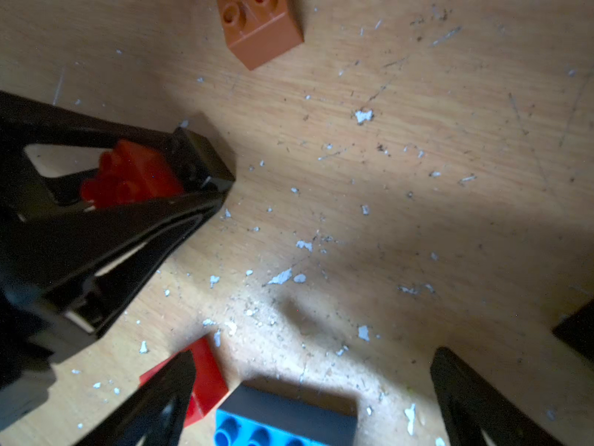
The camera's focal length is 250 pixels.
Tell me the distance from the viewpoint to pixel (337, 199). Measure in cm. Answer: Approximately 11.6cm.
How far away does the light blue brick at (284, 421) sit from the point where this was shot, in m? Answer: Approximately 0.111m.
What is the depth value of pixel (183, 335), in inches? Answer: Approximately 5.9in.
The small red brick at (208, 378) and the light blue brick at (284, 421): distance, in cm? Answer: Approximately 4.7cm.
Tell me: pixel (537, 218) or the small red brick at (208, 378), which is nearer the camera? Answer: Pixel (537, 218).
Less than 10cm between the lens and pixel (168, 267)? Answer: Nope.
